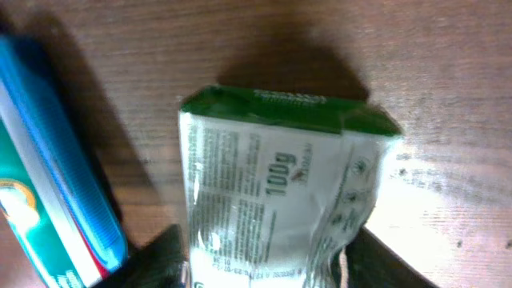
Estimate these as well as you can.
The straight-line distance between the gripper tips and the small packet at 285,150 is 2 in.
